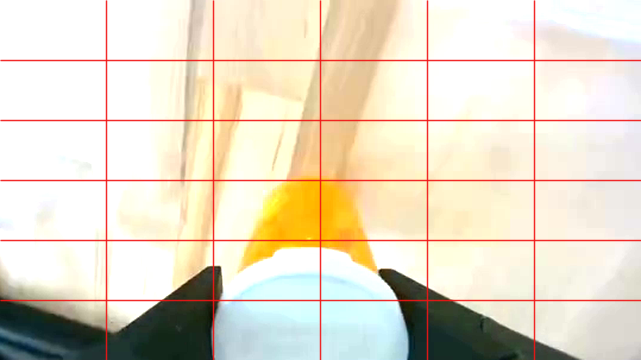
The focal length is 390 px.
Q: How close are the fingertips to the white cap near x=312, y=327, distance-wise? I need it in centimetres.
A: 3.1 centimeters.
